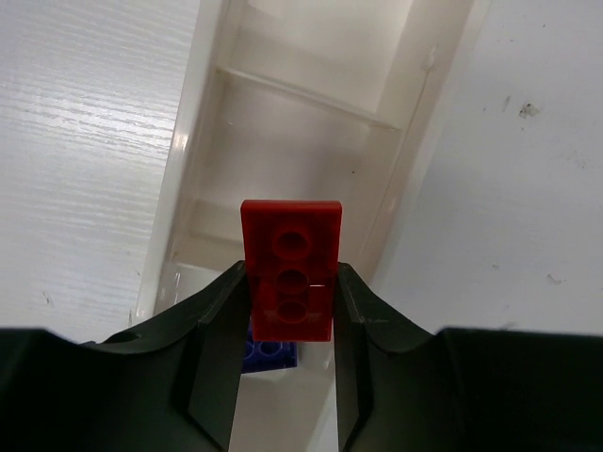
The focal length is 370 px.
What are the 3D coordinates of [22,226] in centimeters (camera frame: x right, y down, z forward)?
(-14.7, -0.2, 19.2)

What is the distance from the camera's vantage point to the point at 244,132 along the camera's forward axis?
191 mm

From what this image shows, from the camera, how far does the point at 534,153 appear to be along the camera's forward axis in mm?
221

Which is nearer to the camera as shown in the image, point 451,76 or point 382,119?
point 451,76

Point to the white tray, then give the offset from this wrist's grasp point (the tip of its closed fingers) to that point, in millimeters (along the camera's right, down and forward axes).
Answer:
(415, 132), offset (53, -57, 4)

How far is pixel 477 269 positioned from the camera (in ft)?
0.789

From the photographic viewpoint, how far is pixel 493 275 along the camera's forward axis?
244 millimetres

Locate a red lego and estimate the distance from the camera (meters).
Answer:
(290,235), 0.125 meters

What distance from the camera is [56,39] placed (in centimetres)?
16.9

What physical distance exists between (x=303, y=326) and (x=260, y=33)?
0.457ft

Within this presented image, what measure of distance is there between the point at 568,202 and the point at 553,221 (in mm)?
15

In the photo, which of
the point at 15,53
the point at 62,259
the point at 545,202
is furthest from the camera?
the point at 545,202

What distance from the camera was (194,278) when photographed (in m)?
0.209

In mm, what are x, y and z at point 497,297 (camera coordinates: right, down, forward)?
(133, 46, 249)

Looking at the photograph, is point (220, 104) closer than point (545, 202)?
Yes

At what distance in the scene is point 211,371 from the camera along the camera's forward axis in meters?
0.093

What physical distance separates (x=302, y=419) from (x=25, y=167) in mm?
196

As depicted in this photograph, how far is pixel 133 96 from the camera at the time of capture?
0.594 feet

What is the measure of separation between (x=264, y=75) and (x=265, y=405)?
0.187 m
